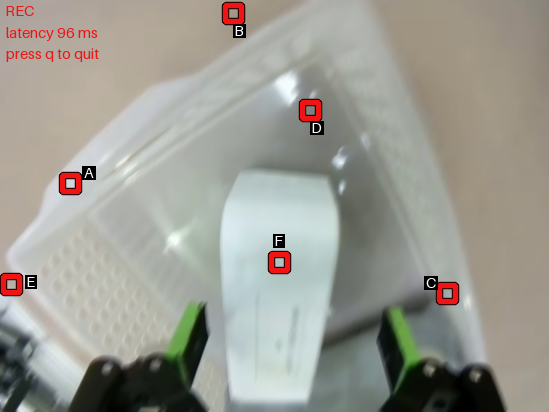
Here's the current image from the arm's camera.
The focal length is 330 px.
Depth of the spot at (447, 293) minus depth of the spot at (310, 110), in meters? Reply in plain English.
0.037 m farther.
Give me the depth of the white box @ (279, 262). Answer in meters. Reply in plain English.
The white box @ (279, 262) sits about 0.133 m away.
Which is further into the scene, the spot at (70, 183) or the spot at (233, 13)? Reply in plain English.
Looks like the spot at (70, 183).
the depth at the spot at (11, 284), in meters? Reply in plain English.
0.288 m from the camera.
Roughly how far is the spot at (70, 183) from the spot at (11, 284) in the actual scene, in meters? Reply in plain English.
Close to 0.198 m.
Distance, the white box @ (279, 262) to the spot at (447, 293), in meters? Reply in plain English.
Approximately 0.151 m.
